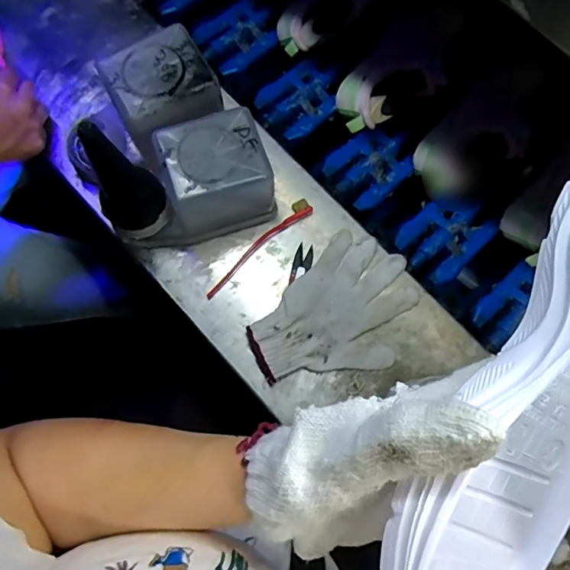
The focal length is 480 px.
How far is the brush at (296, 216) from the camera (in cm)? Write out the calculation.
Opposite edges: (206, 295), (311, 206)
Real span parallel to the image plane ≈ 16.7 cm
Span in pixels = √((311 - 206)² + (295 - 206)²) = 138 px
Distance = focal length · real span / span in pixels = 480 · 16.7 / 138 = 58.1 cm
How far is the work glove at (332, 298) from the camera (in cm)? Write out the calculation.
Opposite edges: (396, 254), (271, 385)
Real span parallel to the image plane ≈ 21.0 cm
Span in pixels = √((396 - 271)² + (385 - 254)²) = 181 px
Distance = focal length · real span / span in pixels = 480 · 21.0 / 181 = 55.7 cm
